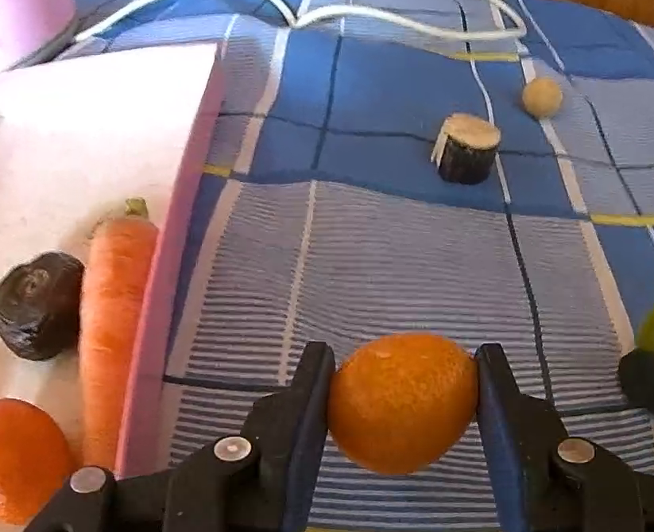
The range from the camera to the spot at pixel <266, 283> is 189 mm.
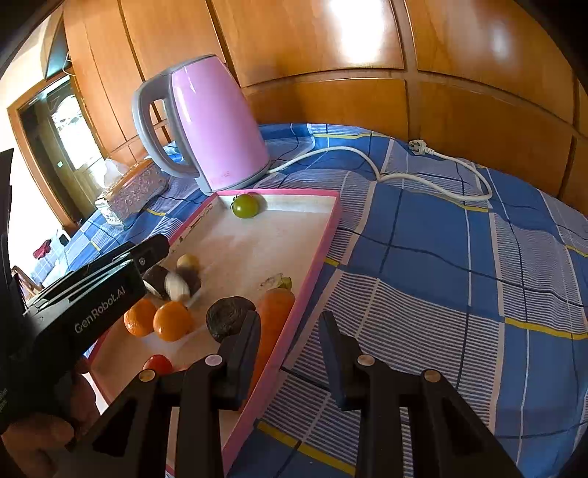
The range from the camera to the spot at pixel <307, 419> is 124 mm.
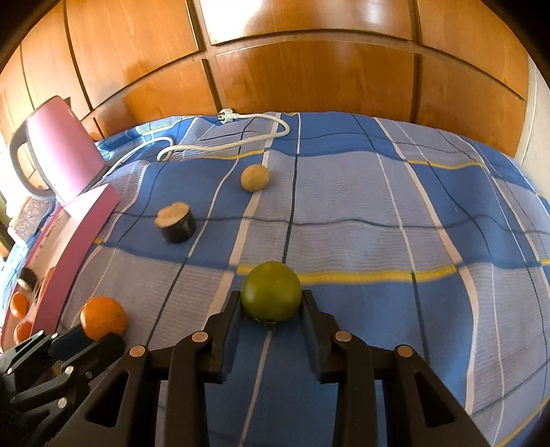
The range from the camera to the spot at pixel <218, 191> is 208 mm.
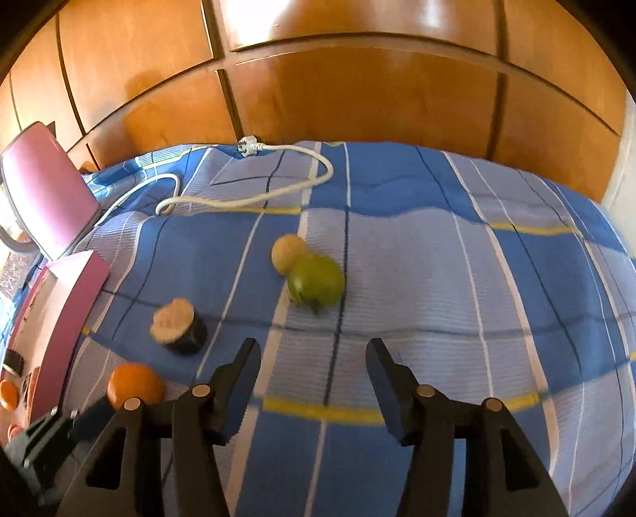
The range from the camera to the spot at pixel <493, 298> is 133 mm.
